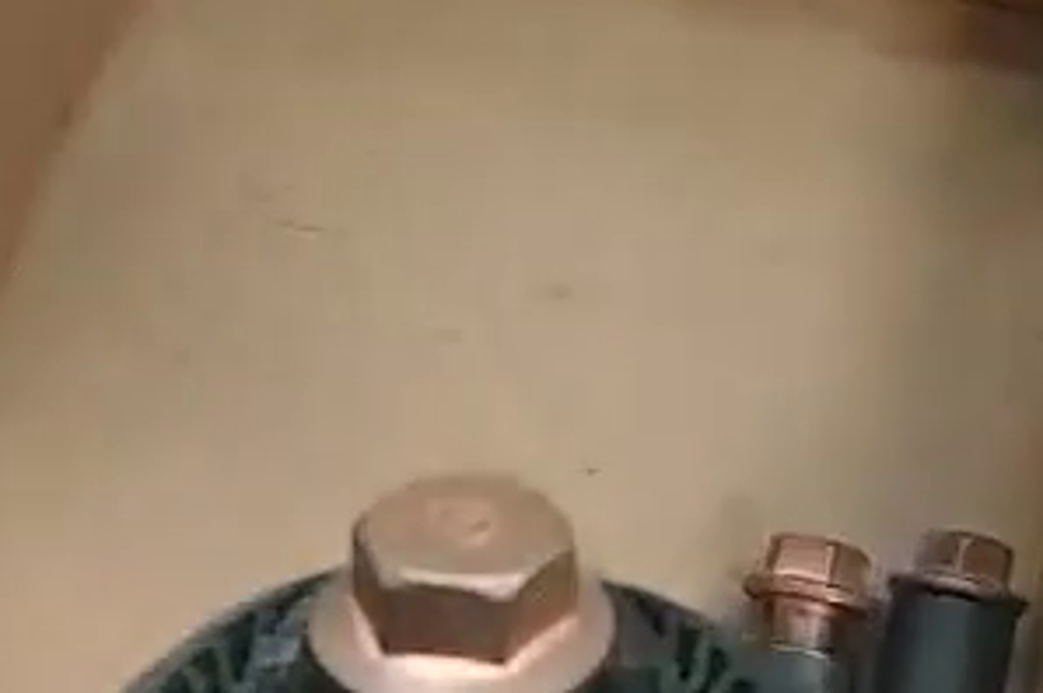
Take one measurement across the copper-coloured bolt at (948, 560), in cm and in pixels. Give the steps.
True size ≈ 1.4 cm
Edge pixels: (914, 554), (1011, 571)
Size in the image = √((1011 - 914)² + (571 - 554)²) = 98 px
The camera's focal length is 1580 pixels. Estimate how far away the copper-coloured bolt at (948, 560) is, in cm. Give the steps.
Distance = focal length × true size / size in the image = 1580 × 1.4 / 98 = 22.6 cm
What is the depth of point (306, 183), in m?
0.276
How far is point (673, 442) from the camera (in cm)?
25.9
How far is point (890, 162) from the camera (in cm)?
27.5
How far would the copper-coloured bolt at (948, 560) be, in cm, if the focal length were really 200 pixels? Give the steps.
Distance = focal length × true size / size in the image = 200 × 1.4 / 98 = 2.9 cm
